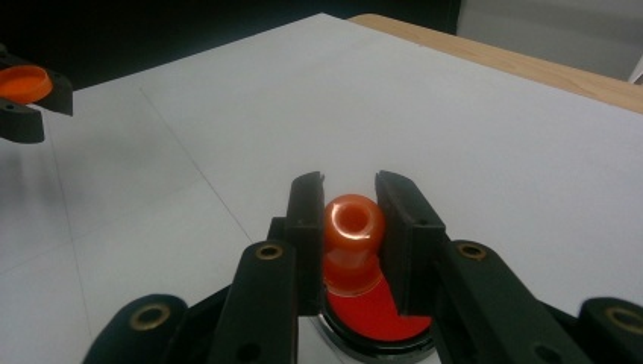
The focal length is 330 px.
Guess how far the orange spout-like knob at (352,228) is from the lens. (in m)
0.090 m

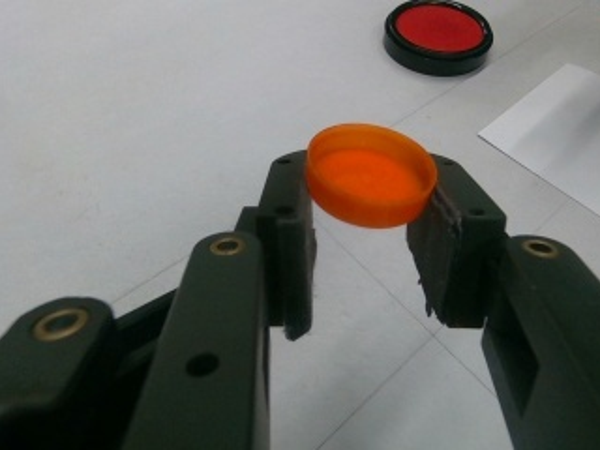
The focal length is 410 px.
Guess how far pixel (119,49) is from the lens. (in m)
0.264 m

